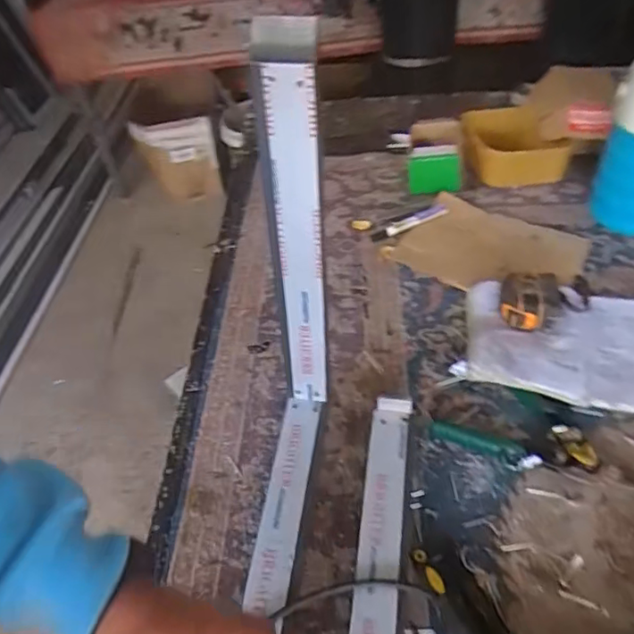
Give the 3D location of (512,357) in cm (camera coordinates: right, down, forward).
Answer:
(24.5, 5.1, 72.8)

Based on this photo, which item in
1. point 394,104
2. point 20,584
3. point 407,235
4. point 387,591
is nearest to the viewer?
point 20,584

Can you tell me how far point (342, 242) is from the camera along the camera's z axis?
941 mm

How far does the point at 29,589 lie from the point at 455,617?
1.233ft

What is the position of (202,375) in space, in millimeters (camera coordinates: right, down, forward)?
(-152, 77, 766)

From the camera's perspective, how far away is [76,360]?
6.197ft

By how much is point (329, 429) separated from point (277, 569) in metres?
0.188

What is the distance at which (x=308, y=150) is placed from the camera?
46.9cm

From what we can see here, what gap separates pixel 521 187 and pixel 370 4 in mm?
866

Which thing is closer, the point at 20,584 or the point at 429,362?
the point at 20,584

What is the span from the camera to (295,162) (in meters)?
0.477

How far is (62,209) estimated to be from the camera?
2.008 metres

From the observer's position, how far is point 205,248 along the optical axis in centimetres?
217.6

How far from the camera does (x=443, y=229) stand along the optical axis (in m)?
0.951

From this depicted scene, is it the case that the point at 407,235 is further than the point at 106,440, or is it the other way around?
the point at 106,440

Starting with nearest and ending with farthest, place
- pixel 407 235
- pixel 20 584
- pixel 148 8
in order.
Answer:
pixel 20 584, pixel 407 235, pixel 148 8

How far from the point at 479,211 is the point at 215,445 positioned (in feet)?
1.906

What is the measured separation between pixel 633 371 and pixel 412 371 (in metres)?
0.274

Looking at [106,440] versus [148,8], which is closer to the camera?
[106,440]

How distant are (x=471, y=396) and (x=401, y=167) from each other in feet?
1.824

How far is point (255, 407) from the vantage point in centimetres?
73.2

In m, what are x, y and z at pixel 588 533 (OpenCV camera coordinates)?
(0.277, 0.222, 0.594)

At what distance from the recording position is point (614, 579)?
0.561 metres
